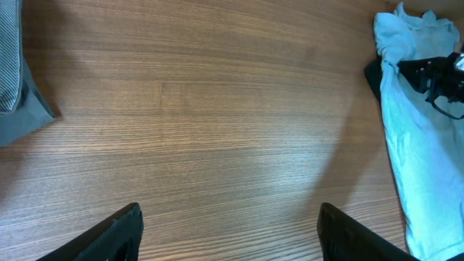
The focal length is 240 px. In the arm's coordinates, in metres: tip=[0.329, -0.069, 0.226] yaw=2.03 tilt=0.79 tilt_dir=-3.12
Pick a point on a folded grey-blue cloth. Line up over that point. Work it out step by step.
Folded grey-blue cloth: pixel (14, 86)
Going straight down, the gripper lands at: (161, 196)
Error right in the image ≈ -0.157 m
Error up in the image ≈ 0.109 m
Image right, in the arm's axes = (cos(yaw), sin(yaw)) = (cos(2.03), sin(2.03)) = (-0.443, 0.896)
Image up, in the arm's axes = (-sin(yaw), cos(yaw)) = (-0.896, -0.443)
Move = error right * image right + error up * image up = -0.157 * (-0.443, 0.896) + 0.109 * (-0.896, -0.443) = (-0.028, -0.189) m
New position = tip + move = (0.329, -0.069) + (-0.028, -0.189) = (0.301, -0.258) m
Length of the move = sqrt((-0.028)^2 + (-0.189)^2) = 0.191 m
Lined up to begin with (within 0.02 m)? 0.191 >= 0.02, so no
